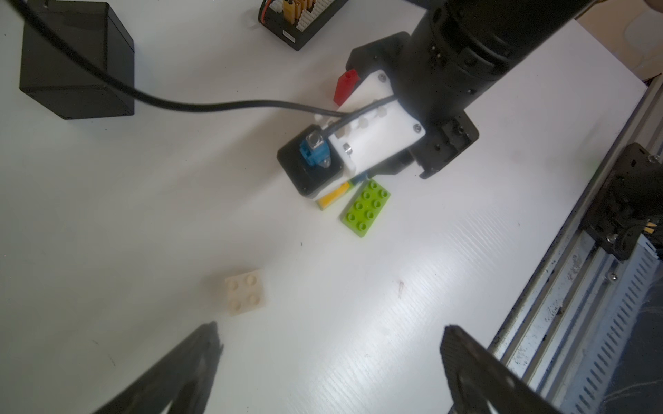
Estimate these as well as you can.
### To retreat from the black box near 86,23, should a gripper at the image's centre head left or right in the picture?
Right.

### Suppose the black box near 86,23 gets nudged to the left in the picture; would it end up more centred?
No.

